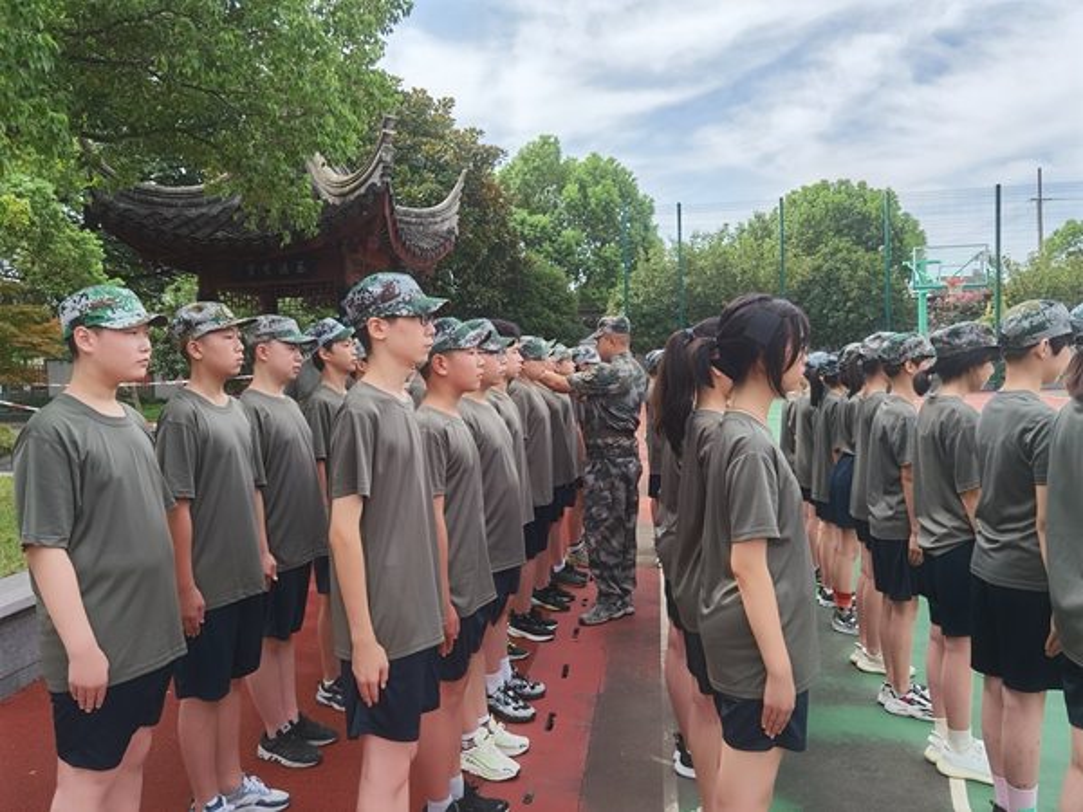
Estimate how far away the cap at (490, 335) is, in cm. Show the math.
Opposite edges: (464, 321), (505, 350)
Actual size across the view ~ 20.5 cm
Size in pixels = sqrt((505 - 464)**2 + (350 - 321)**2) = 50 px
Focal length ~ 840 px
Distance from the camera = focal length * actual size / size in pixels = 840 * 20.5 / 50 = 344.4 cm
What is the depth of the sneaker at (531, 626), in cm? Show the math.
Opposite edges: (508, 622), (554, 633)
Actual size across the view ~ 26.8 cm
Size in pixels = sqrt((554 - 508)**2 + (633 - 622)**2) = 47 px
Distance from the camera = focal length * actual size / size in pixels = 840 * 26.8 / 47 = 479.0 cm
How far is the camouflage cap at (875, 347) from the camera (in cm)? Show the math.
Opposite edges: (883, 331), (863, 360)
Actual size across the view ~ 16.8 cm
Size in pixels = sqrt((883 - 863)**2 + (360 - 331)**2) = 35 px
Distance from the camera = focal length * actual size / size in pixels = 840 * 16.8 / 35 = 403.2 cm
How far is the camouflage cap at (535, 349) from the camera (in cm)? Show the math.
Opposite edges: (520, 350), (550, 350)
Actual size across the view ~ 16.8 cm
Size in pixels = 550 - 520 = 30 px
Distance from the camera = focal length * actual size / size in pixels = 840 * 16.8 / 30 = 470.4 cm
